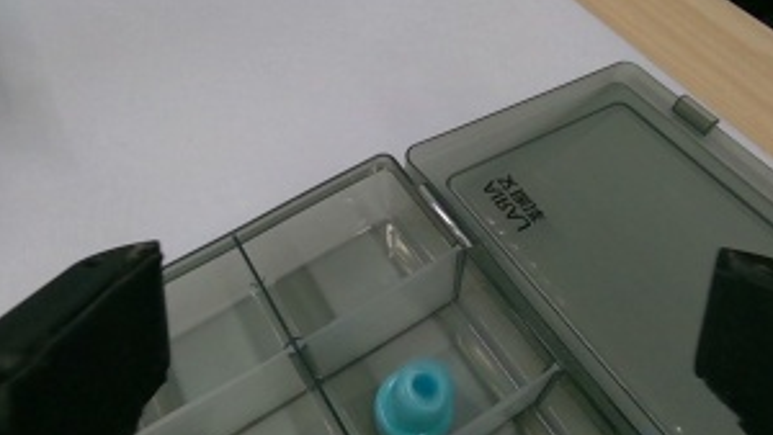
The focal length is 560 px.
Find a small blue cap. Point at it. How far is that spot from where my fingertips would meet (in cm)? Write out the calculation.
Where the fingertips would meet: at (419, 254), depth ≈ 11.2 cm
Small blue cap: at (410, 405), depth ≈ 16.5 cm
Ahead = object depth - fingertip depth = 16.5 - 11.2 = 5.3 cm
Right of the fingertips ≈ 0.2 cm
Down from the fingertips ≈ 4.8 cm
Distance = √(ahead² + right² + down²) = √(5.3² + 0.2² + 4.8²) = 7.2 cm
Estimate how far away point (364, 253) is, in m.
0.234
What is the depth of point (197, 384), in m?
0.209
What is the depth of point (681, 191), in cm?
23.6
